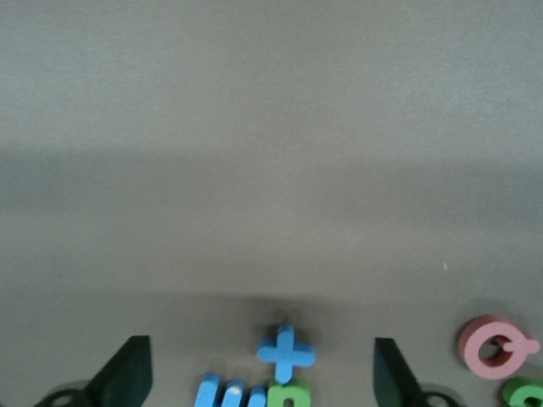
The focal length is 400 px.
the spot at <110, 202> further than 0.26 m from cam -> no
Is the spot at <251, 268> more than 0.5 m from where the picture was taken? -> no
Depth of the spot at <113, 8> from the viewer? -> 0.184 m
